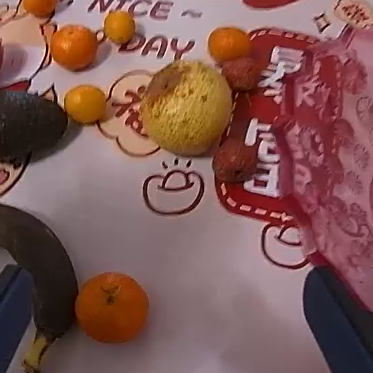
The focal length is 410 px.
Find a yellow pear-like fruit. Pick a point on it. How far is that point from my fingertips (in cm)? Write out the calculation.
Where the fingertips would meet: pixel (172, 272), depth ≈ 12.9 cm
Yellow pear-like fruit: pixel (185, 109), depth ≈ 27.2 cm
Ahead = object depth - fingertip depth = 27.2 - 12.9 = 14.3 cm
Right of the fingertips ≈ 1.1 cm
Down from the fingertips ≈ -7.0 cm
Total distance = sqrt(ahead^2 + right^2 + down^2) = sqrt(14.3^2 + 1.1^2 + (-7.0)^2) = 16.0 cm
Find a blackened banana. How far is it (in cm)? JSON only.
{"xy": [27, 254], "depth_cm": 24.8}
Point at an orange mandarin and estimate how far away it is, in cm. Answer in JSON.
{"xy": [112, 306], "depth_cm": 22.2}
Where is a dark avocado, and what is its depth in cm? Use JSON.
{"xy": [15, 124], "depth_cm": 29.0}
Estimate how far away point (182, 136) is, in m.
0.279
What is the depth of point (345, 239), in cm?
23.2
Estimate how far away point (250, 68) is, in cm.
32.3
